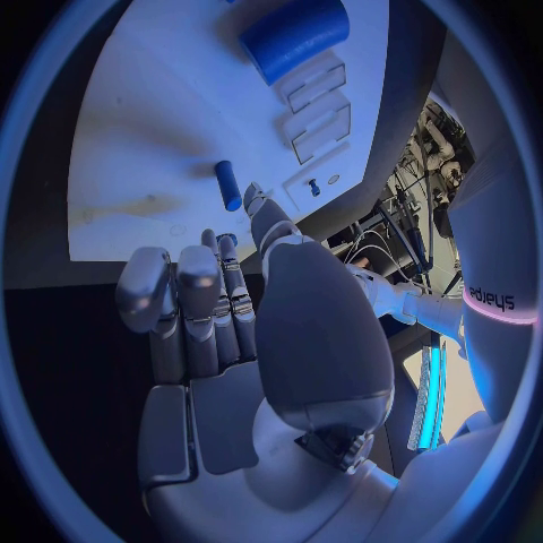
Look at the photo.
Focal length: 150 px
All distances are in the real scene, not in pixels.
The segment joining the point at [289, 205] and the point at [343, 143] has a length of 12.8 cm.
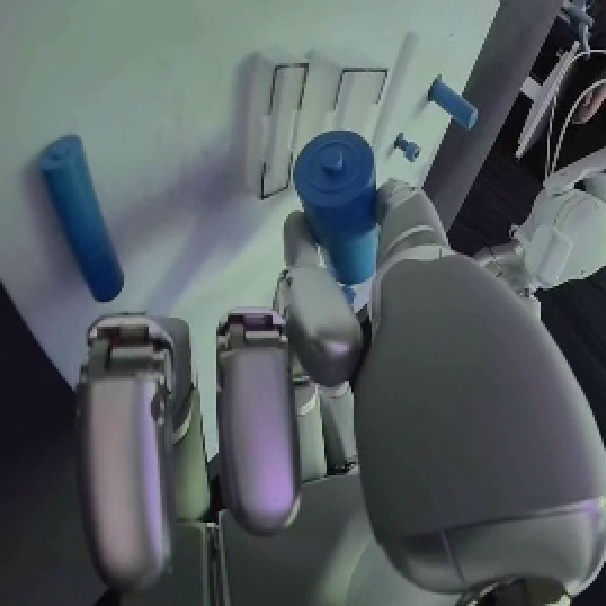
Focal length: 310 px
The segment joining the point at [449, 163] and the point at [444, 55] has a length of 21.5 cm.
